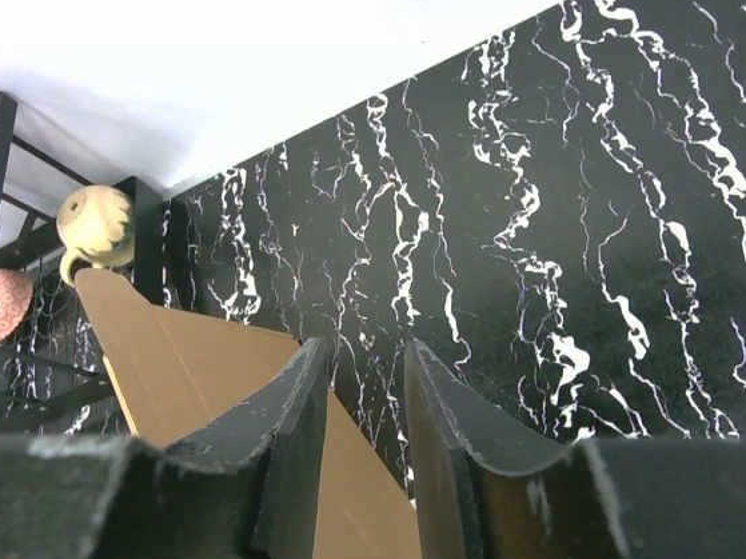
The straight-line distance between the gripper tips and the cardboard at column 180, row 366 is 25.3 cm.
